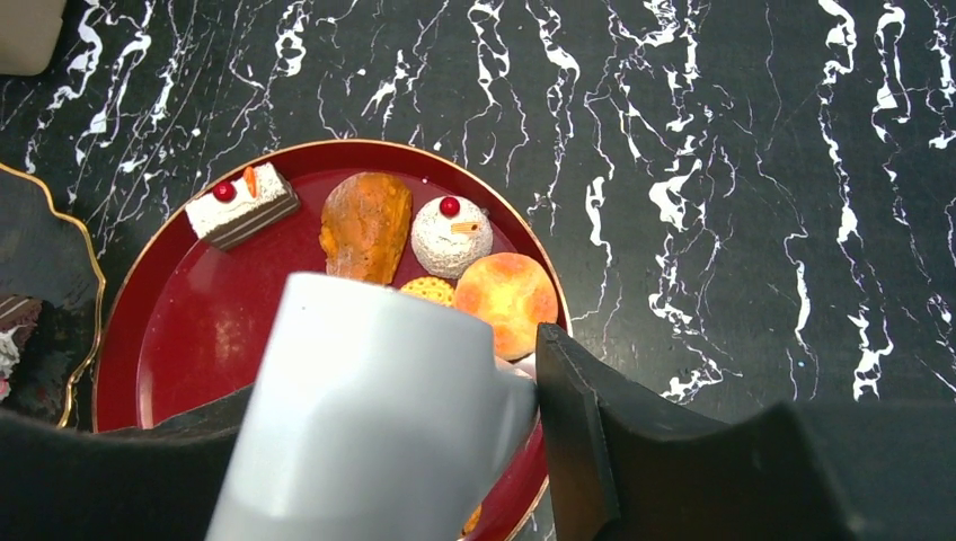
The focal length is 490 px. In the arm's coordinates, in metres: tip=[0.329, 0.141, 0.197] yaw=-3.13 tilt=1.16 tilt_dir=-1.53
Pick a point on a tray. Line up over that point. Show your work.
Tray: at (203, 327)
Going straight down, the gripper lands at: (481, 379)
Error right in the picture: about -0.192 m
Error up in the picture: about 0.036 m
Picture right, in the arm's axes = (cos(yaw), sin(yaw)) = (cos(-3.13), sin(-3.13)) = (-1.000, -0.012)
Picture up, in the arm's axes = (-sin(yaw), cos(yaw)) = (0.012, -1.000)
Move = error right * picture right + error up * picture up = -0.192 * (-1.000, -0.012) + 0.036 * (0.012, -1.000) = (0.192, -0.034) m
Goal = tip + move = (0.329, 0.141) + (0.192, -0.034) = (0.521, 0.107) m
Length of the move = sqrt(0.192^2 + (-0.034)^2) = 0.195 m
Lined up before the move (within 0.02 m)? 0.195 >= 0.02, so no
